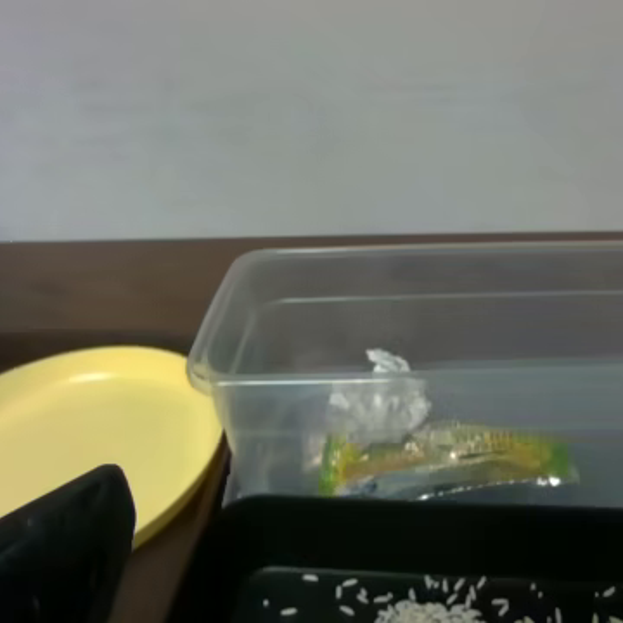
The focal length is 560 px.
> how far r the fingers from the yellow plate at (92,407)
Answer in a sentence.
The gap is 341 mm.
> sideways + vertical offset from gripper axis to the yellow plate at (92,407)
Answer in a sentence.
Shift 202 mm to the left and 141 mm down.
